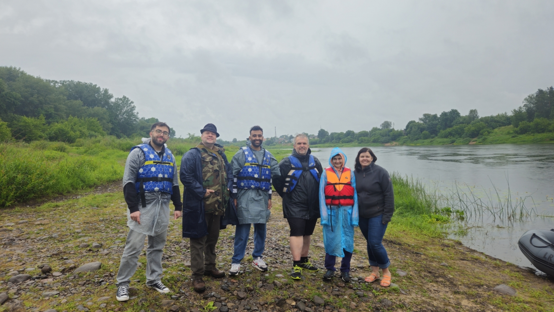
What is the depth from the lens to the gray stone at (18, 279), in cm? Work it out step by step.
Edge pixels: (8, 281), (30, 275)
Actual span parallel to the image plane ≈ 30.5 cm
Apparent span = sqrt((30 - 8)^2 + (281 - 275)^2) = 23 px
Focal length ≈ 270 px
Depth = focal length * actual span / apparent span = 270 * 30.5 / 23 = 358.0 cm
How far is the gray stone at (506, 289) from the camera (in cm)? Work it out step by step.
Edge pixels: (494, 287), (516, 295)
Actual span parallel to the image plane ≈ 37.8 cm
Apparent span = sqrt((516 - 494)^2 + (295 - 287)^2) = 23 px
Depth = focal length * actual span / apparent span = 270 * 37.8 / 23 = 443.7 cm
